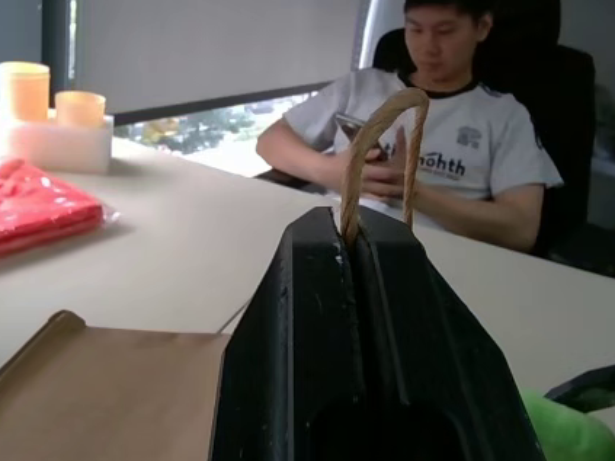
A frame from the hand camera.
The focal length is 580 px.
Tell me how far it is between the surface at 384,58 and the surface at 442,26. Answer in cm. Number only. 23.3
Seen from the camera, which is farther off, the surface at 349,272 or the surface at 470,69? surface at 470,69
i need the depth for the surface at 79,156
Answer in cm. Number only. 70.0
